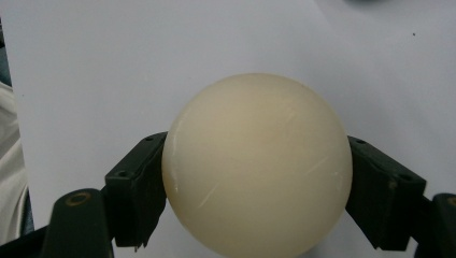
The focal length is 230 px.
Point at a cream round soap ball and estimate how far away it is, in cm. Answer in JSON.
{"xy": [257, 165], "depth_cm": 6.3}
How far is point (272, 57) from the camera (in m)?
0.155
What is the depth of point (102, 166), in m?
0.149
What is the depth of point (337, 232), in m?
0.125
